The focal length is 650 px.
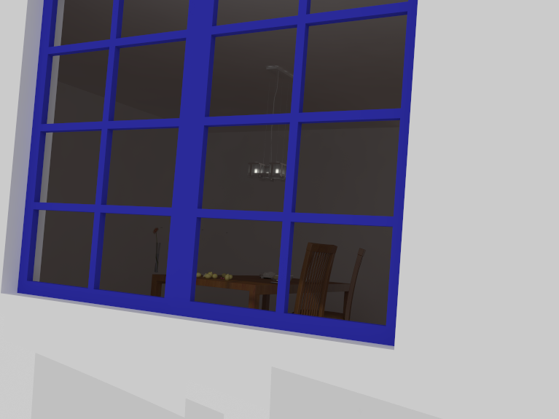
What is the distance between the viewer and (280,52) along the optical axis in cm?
498

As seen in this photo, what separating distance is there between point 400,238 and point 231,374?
710 mm

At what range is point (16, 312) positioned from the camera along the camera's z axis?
261cm

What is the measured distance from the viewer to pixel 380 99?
20.3ft

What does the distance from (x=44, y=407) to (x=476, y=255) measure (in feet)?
5.74

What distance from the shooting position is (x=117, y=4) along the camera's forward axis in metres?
2.62

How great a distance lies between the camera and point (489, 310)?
69.3 inches

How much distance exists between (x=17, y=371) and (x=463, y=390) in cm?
177

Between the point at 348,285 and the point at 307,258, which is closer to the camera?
the point at 307,258

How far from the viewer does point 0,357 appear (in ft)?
8.64

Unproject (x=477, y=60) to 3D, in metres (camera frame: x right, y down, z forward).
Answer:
(0.55, -0.42, 1.84)

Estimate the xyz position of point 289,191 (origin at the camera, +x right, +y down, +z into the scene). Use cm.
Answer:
(3, -6, 217)

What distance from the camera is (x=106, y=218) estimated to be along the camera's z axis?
23.1 feet

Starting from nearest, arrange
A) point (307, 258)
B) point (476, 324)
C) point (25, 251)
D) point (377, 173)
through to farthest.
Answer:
point (476, 324), point (25, 251), point (307, 258), point (377, 173)

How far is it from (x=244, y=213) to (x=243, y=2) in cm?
221

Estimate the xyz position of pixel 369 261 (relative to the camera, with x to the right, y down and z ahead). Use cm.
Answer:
(103, 59, 739)

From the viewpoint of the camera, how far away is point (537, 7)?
5.84ft

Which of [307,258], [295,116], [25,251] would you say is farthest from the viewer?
[307,258]

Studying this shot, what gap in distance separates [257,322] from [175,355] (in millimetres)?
317

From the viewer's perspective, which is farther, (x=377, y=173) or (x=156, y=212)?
(x=377, y=173)

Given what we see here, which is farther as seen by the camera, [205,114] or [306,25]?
[205,114]

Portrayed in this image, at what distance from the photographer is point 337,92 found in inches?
238

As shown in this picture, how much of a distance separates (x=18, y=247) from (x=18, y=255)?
0.03 metres
